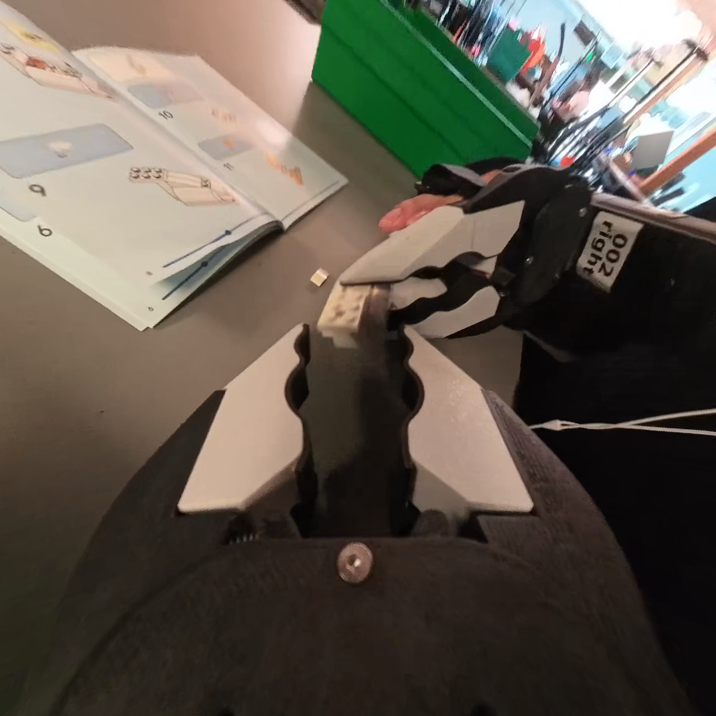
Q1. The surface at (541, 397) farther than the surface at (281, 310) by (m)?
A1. 0.054

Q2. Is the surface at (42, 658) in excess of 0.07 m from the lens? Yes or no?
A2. yes

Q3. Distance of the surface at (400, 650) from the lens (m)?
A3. 0.041

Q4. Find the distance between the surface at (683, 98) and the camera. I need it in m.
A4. 4.111

